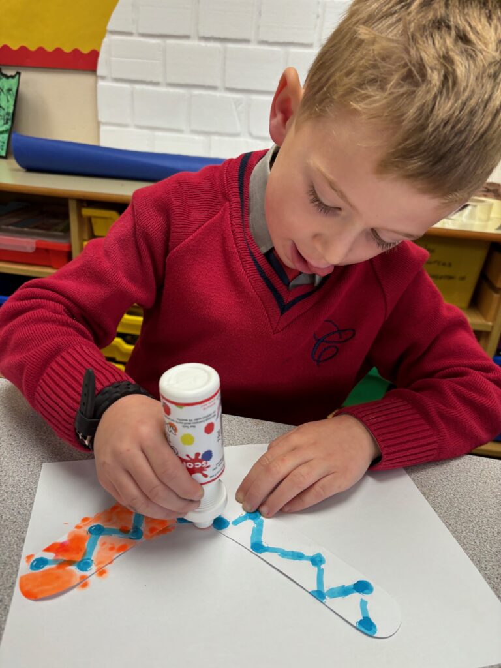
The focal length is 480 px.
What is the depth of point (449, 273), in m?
1.343
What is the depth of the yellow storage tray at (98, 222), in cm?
136.1
